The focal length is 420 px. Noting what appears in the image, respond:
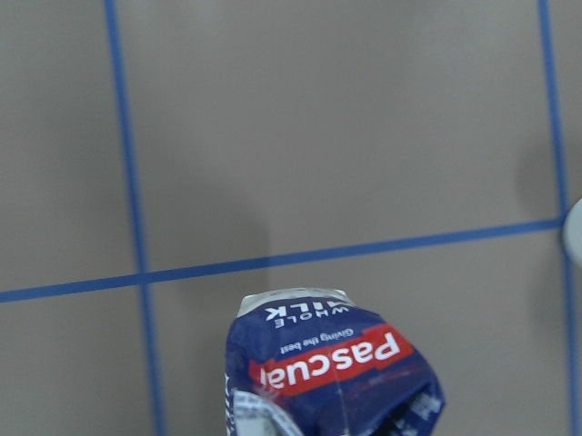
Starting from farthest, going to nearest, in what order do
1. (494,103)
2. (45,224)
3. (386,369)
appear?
(494,103), (45,224), (386,369)

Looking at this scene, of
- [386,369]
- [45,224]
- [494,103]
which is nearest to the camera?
[386,369]

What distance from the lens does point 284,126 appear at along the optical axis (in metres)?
0.37

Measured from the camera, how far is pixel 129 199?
364 mm

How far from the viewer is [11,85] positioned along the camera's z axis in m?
0.35

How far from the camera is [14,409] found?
36.1cm

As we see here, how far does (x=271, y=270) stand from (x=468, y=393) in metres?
0.22

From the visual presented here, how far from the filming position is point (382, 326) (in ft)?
0.61

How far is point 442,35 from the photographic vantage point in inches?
14.98

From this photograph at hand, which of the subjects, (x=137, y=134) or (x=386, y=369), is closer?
(x=386, y=369)

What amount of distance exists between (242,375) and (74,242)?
0.813 ft

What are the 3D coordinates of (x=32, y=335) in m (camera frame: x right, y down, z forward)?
(-0.222, 0.099, 0.361)

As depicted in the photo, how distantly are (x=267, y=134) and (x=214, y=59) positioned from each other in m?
0.08

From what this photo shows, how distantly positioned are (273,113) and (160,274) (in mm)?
172

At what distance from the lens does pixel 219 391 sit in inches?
14.78

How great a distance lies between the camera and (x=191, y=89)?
36.5 centimetres

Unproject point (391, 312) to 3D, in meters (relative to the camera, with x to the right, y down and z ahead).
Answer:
(0.091, 0.084, 0.386)

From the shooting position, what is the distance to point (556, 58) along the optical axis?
1.279ft

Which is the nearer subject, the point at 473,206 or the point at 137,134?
the point at 137,134

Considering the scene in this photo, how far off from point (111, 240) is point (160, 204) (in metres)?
0.05

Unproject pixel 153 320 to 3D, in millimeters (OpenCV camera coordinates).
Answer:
(-120, 87, 369)

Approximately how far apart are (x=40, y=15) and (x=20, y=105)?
0.08 m

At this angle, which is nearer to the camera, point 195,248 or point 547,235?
point 195,248
